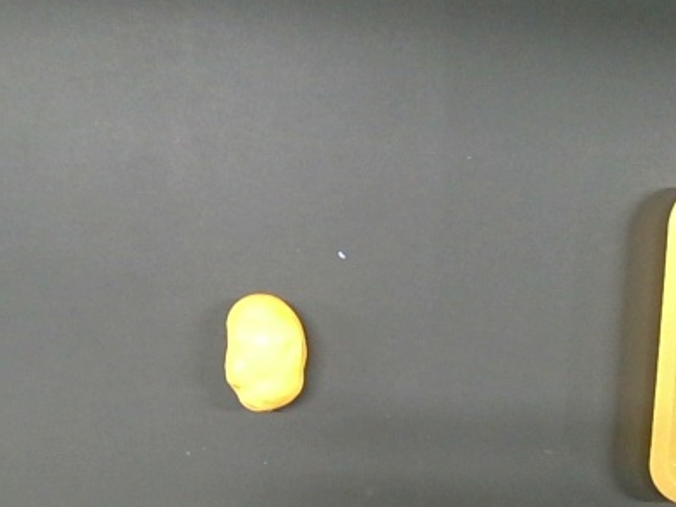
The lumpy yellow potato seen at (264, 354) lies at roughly 505 millimetres from the camera.
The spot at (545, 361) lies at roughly 570 millimetres from the camera.
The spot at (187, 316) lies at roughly 555 millimetres from the camera.
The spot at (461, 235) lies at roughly 564 millimetres from the camera.
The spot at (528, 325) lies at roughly 568 millimetres from the camera.
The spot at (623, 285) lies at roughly 571 millimetres from the camera.
